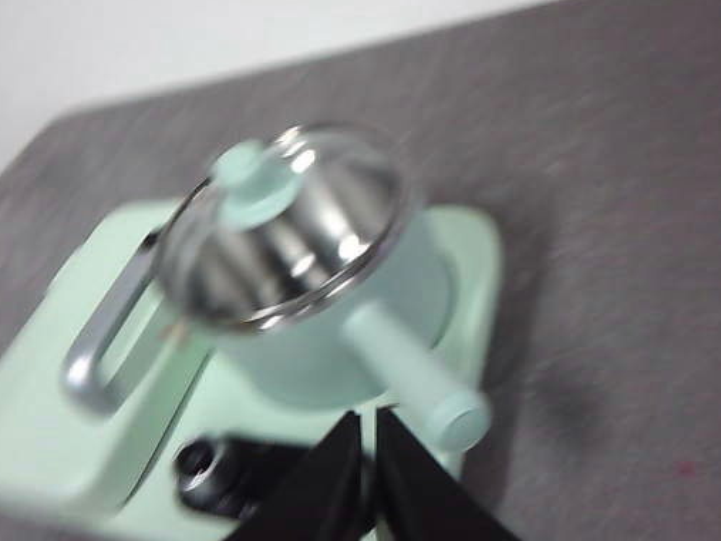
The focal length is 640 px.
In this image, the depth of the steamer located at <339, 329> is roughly 317 mm.
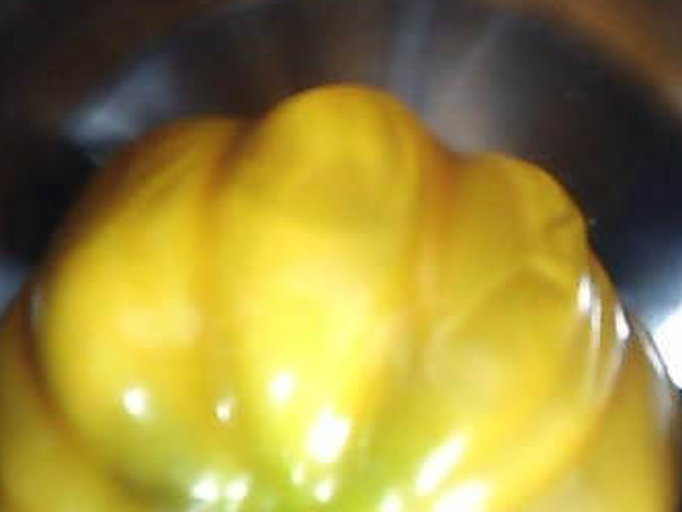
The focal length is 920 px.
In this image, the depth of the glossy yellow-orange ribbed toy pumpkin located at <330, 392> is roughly 78 mm.
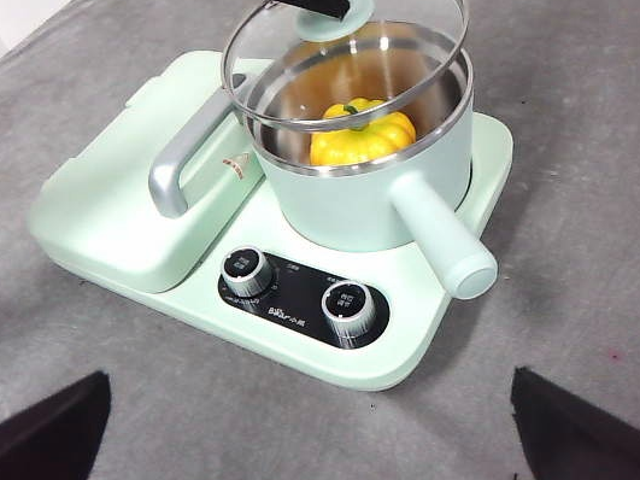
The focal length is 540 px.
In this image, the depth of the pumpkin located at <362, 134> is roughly 397 mm.
